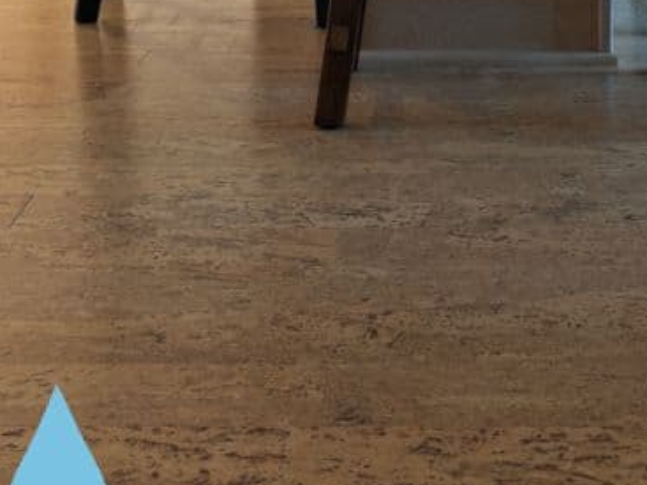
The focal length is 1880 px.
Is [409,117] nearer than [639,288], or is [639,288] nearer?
[639,288]

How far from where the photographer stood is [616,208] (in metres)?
1.64

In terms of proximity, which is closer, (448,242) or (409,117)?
(448,242)

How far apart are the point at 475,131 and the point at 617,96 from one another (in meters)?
0.30

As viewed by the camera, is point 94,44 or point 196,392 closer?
point 196,392

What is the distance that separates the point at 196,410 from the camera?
3.66 feet

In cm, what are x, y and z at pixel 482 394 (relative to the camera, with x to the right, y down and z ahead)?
(10, 9, 114)

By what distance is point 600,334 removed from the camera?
4.14 feet

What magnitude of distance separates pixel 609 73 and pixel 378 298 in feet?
3.76

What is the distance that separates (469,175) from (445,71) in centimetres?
66

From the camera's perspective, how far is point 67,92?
7.44 ft

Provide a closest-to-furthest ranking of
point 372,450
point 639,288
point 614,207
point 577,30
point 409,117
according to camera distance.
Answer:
point 372,450 → point 639,288 → point 614,207 → point 409,117 → point 577,30

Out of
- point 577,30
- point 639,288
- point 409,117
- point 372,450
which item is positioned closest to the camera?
point 372,450

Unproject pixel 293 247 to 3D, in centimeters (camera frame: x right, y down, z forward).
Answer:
(-2, 0, 152)

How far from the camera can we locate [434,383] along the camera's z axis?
1.17m

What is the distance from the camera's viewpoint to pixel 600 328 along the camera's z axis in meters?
1.27

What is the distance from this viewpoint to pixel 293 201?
1.68 meters

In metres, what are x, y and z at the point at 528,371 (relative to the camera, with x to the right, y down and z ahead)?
(0.13, 0.08, 1.19)

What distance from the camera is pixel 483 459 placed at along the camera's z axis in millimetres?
1029

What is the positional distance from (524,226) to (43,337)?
0.48m

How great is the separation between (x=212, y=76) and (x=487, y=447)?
1386 millimetres

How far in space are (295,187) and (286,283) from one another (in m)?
0.34

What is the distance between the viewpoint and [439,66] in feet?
8.15
